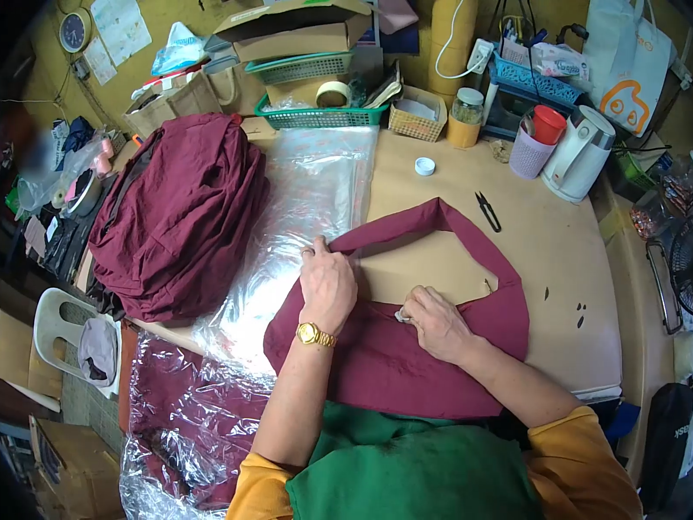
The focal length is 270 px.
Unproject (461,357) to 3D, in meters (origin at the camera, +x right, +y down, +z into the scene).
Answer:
(0.159, 0.136, 0.329)

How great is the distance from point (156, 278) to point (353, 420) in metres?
0.379

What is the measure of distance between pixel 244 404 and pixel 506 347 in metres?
0.468

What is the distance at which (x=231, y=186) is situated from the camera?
16.12 inches

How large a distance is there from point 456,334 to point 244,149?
1.573 ft

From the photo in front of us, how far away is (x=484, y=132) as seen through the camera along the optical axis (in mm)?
561

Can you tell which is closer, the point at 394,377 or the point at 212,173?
the point at 394,377

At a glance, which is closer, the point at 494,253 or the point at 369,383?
the point at 369,383

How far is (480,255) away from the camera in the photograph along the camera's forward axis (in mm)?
381

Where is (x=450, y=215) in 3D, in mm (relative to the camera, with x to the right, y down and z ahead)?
(166, -71, 400)

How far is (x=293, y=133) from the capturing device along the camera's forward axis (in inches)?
24.31

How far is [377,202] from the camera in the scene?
1.642 feet

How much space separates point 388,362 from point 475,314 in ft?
0.499

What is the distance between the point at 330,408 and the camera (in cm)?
41.2

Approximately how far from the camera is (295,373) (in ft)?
0.919

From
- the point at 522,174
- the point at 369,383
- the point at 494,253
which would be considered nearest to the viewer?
the point at 369,383

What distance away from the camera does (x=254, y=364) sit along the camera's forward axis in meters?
0.392

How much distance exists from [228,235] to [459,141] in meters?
0.540

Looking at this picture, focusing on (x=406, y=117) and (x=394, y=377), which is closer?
(x=394, y=377)

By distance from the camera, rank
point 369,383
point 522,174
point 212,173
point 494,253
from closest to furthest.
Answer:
point 369,383, point 494,253, point 212,173, point 522,174

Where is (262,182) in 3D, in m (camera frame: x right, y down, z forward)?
(-0.173, -0.158, 0.511)

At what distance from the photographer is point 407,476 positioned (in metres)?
0.162

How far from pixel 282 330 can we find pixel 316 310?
0.337 ft
